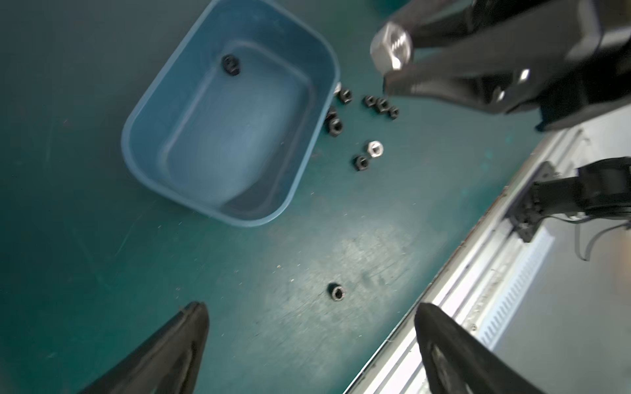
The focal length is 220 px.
Is it accurate to tell a viewer of this photo that the black nut seen at (228,60) sits on the left side of the shiny silver nut seen at (391,45)?
yes
To crop this photo so the shiny silver nut seen at (391,45) stays in but the black nut seen at (228,60) is cut off, which side should I trim from, left or right?
left
If an editor dragged the two together until they overlapped, respecting occlusion by depth, which of the shiny silver nut seen at (391,45) or the black nut seen at (228,60) would get covered?
the black nut
